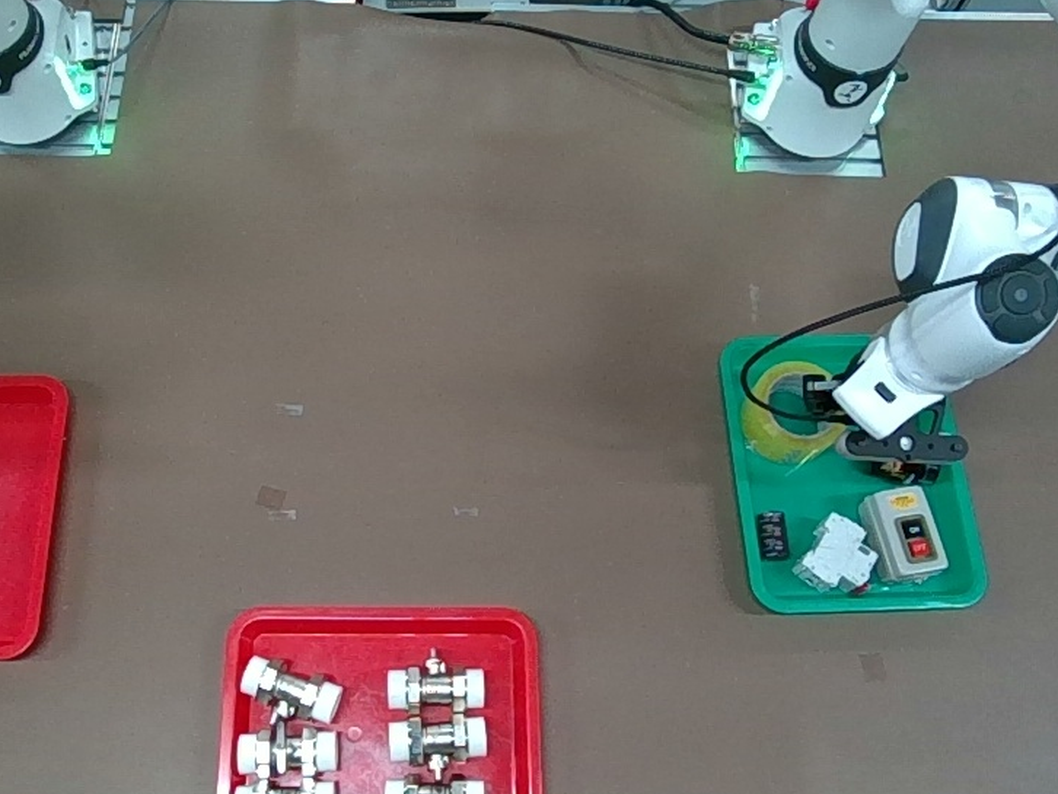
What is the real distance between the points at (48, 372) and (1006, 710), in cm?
115.9
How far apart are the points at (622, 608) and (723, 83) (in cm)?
74.3
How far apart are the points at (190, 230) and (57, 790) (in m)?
0.694
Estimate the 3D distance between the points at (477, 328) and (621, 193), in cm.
27.6
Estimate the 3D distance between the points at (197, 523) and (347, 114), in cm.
58.9
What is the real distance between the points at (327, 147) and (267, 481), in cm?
46.6
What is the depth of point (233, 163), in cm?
126.3
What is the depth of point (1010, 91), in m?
1.293
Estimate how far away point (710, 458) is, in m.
1.125
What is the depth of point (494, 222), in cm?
122.6
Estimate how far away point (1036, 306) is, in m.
0.744
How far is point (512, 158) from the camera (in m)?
1.256
